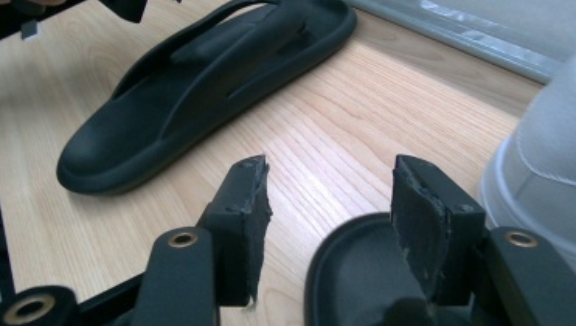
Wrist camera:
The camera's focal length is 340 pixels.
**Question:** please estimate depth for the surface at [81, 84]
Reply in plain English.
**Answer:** The surface at [81, 84] appears at a camera distance of 0.365 meters.

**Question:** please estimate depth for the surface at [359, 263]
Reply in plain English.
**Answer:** The surface at [359, 263] appears at a camera distance of 0.172 meters.

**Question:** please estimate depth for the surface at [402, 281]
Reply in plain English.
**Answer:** The surface at [402, 281] appears at a camera distance of 0.163 meters.

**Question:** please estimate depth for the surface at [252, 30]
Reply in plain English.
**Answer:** The surface at [252, 30] appears at a camera distance of 0.250 meters.

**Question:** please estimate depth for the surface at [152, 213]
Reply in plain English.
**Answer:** The surface at [152, 213] appears at a camera distance of 0.241 meters.

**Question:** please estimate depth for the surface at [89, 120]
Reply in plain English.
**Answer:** The surface at [89, 120] appears at a camera distance of 0.277 meters.

